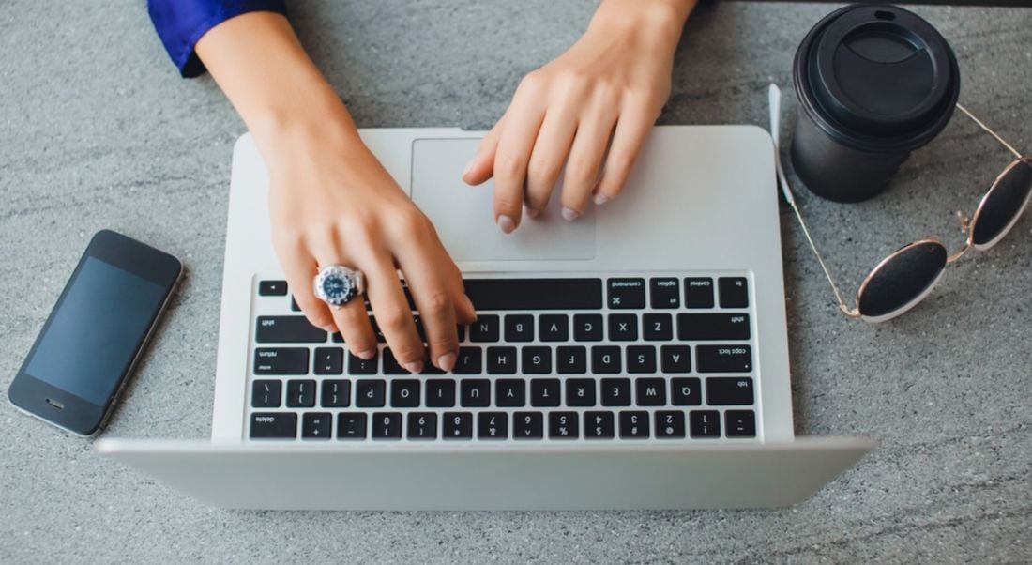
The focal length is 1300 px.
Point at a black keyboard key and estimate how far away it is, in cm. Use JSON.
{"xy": [535, 294], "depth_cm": 70.0}
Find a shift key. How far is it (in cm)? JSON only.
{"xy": [287, 330], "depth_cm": 69.8}
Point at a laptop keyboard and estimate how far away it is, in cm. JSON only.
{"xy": [523, 369], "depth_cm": 69.1}
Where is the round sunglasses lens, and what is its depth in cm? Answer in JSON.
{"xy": [901, 280], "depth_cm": 69.5}
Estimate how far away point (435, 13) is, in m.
0.781
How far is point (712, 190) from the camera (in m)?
0.718
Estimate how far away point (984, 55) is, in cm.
76.1
